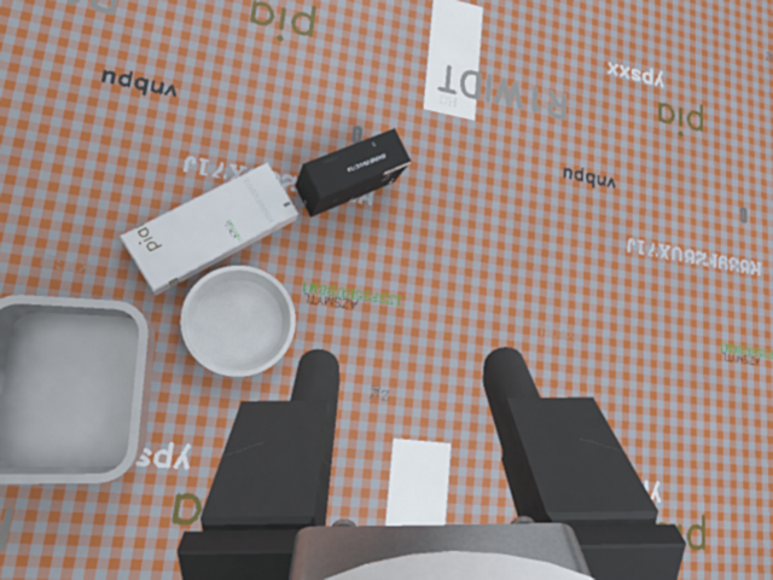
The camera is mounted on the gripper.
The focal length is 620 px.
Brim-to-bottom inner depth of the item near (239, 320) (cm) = 1.1
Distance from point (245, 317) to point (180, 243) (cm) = 5.2
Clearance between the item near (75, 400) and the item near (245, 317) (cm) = 1.4
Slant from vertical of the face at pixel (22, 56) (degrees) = 90
